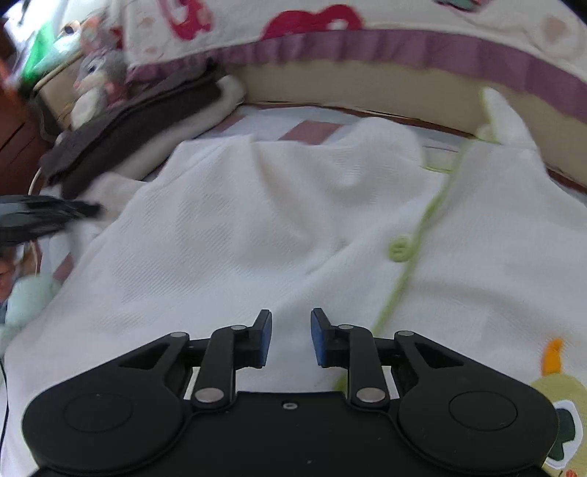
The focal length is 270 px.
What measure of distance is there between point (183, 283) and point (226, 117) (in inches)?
15.52

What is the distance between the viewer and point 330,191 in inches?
7.77

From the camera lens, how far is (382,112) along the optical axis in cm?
32.2

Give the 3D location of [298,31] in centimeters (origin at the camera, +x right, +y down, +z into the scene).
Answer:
(1.3, -31.5, 28.6)

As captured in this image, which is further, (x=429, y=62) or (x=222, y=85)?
(x=222, y=85)

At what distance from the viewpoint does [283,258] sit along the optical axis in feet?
0.61

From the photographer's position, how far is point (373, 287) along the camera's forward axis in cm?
15.8

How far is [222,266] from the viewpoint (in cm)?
19.1

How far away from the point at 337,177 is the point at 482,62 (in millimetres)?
210

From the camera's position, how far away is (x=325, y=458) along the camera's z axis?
0.131ft

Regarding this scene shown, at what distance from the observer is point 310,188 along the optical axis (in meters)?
0.20

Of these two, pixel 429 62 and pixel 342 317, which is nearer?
pixel 342 317

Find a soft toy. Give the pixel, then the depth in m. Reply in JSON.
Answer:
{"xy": [97, 79], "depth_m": 0.498}

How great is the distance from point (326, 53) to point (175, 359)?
0.39 m

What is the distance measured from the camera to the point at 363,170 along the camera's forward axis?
7.82 inches

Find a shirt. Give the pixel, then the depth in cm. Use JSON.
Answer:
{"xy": [278, 235], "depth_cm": 18.8}

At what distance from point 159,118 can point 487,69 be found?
0.45 m

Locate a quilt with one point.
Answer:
(403,33)

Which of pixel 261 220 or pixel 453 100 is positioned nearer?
pixel 261 220

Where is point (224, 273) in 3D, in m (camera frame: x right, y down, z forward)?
(-0.045, 0.011, 0.190)
